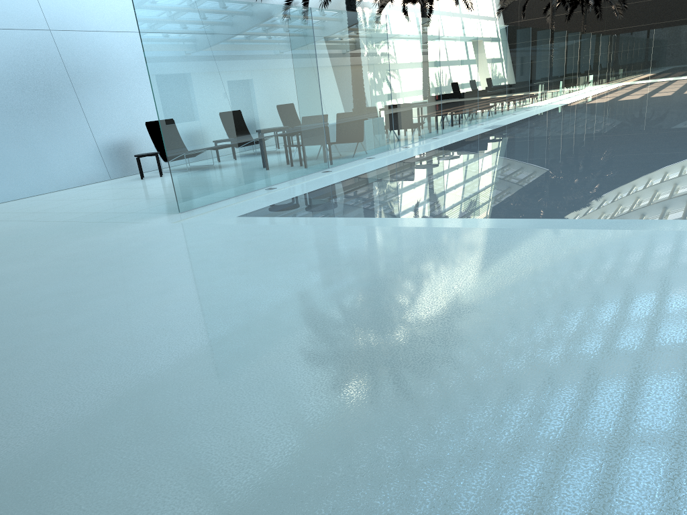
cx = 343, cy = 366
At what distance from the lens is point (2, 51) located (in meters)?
12.0

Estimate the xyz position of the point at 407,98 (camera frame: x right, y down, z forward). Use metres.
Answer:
(1.47, -6.17, 13.45)

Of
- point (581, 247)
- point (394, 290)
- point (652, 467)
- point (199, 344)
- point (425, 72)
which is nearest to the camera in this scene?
point (652, 467)

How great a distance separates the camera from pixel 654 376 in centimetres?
257

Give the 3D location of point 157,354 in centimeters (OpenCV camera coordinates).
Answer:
(-110, -7, 345)

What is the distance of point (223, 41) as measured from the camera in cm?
840

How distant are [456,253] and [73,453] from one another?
3.30 metres

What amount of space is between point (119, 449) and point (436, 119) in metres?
14.5

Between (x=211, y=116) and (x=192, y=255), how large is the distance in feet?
12.1

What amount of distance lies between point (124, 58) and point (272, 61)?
23.4 ft

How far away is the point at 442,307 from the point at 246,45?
713cm

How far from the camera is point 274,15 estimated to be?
30.3ft

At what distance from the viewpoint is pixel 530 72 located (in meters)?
21.3

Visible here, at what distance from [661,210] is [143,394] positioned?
499 centimetres

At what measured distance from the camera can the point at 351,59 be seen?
11260 millimetres

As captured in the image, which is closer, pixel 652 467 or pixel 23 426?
pixel 652 467

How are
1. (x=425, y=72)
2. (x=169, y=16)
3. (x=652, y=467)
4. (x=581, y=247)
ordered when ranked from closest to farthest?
(x=652, y=467), (x=581, y=247), (x=169, y=16), (x=425, y=72)

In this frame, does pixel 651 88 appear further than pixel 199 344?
Yes

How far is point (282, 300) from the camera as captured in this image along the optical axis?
4.11 metres

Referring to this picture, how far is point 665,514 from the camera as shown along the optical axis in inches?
70.6

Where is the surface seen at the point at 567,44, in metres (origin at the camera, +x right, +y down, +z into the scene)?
(9.80, -14.06, 25.55)

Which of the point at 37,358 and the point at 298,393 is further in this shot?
the point at 37,358

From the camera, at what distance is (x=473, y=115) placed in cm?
1709
